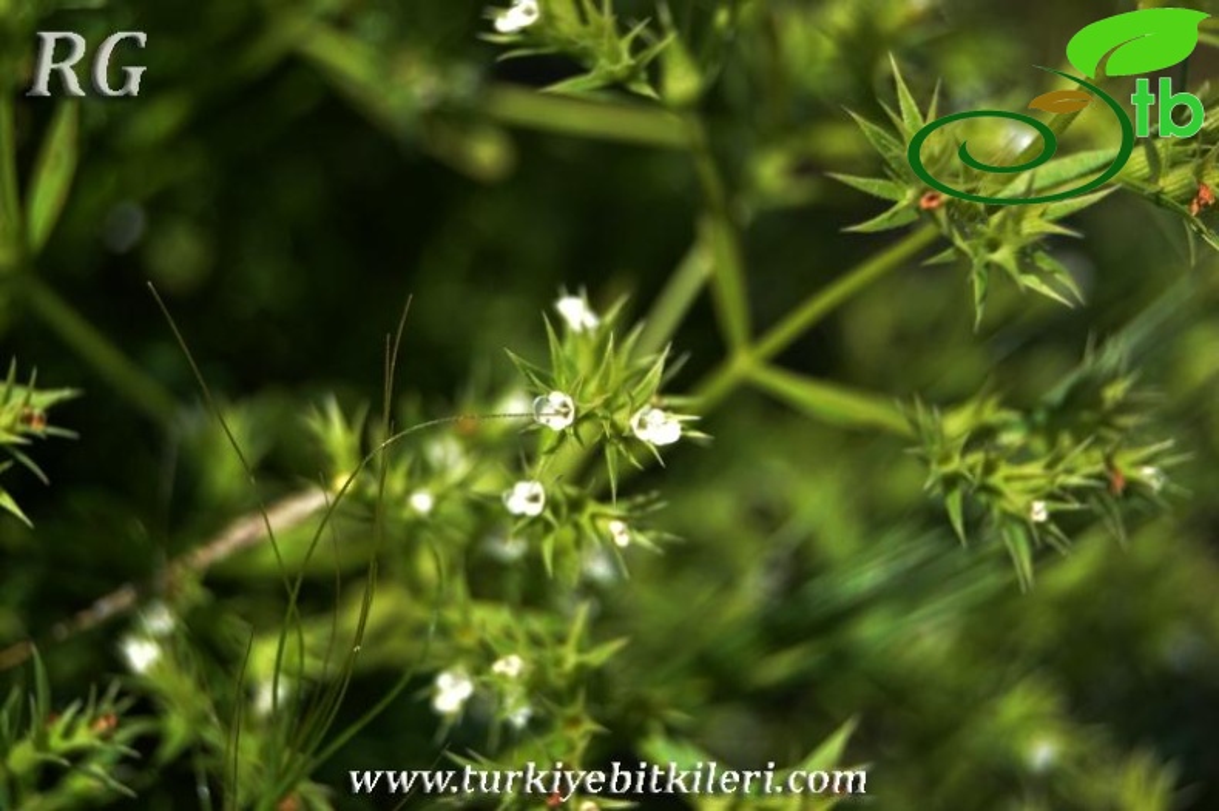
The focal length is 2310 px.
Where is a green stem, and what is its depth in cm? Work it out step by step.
Position in the image: (812, 315)
Endpoints: (695, 395), (932, 225)
Size in the image = sqrt((932 - 695)**2 + (395 - 225)**2) = 292 px
True size ~ 2.2 cm
Distance = focal length * true size / size in the image = 2310 * 2.2 / 292 = 17.4 cm
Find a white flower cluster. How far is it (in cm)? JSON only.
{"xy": [465, 686], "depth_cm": 16.8}
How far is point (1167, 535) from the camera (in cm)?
23.5
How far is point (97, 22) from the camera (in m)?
0.183
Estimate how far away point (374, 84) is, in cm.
20.3
